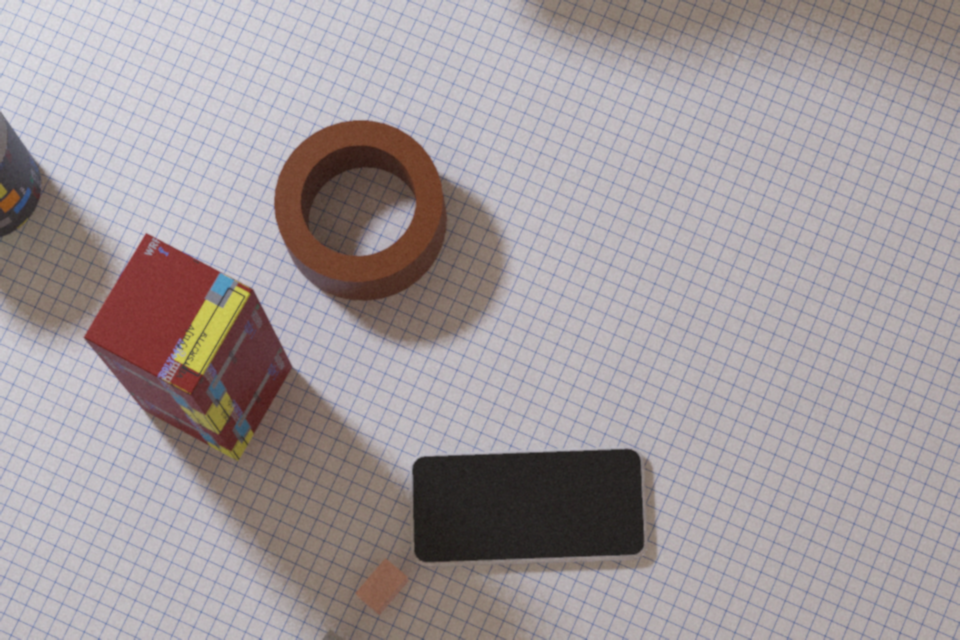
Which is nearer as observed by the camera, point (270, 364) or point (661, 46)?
point (270, 364)

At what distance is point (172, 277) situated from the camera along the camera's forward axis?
146.1cm

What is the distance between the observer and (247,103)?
5.574ft

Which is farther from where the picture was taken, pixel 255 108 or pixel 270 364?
pixel 255 108

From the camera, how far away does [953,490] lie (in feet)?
5.286

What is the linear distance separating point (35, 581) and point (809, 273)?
550 millimetres

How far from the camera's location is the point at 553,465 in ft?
5.310

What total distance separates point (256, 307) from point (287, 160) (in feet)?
0.590

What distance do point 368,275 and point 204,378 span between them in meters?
0.195

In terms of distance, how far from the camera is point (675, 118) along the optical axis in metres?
1.683

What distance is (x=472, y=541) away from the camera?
160.8cm

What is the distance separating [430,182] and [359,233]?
0.073 metres

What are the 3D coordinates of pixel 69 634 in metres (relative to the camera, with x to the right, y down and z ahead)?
(-0.267, 0.205, 1.613)

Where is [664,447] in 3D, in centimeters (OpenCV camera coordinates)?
(12.1, 8.4, 162.7)

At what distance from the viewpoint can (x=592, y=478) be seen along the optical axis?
5.299 ft

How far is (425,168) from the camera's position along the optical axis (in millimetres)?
1631
